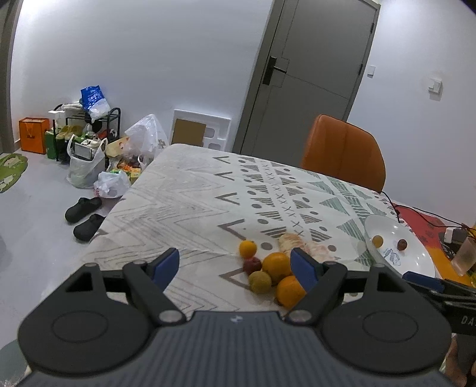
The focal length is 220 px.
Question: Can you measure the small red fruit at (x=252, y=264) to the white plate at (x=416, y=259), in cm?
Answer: 39.3

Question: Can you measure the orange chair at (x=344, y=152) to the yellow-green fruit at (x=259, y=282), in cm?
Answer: 83.2

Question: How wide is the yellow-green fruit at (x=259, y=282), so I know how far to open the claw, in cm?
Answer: 2.7

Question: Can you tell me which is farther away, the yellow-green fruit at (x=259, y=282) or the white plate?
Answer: white plate

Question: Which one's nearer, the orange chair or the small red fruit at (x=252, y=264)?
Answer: small red fruit

